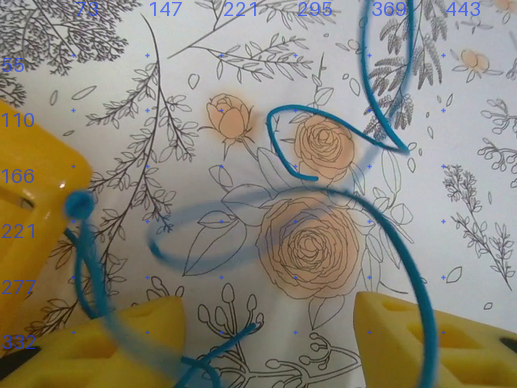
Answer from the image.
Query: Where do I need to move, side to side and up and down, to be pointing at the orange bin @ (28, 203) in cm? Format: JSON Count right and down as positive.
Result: {"right_cm": -5.0, "down_cm": -4.2}
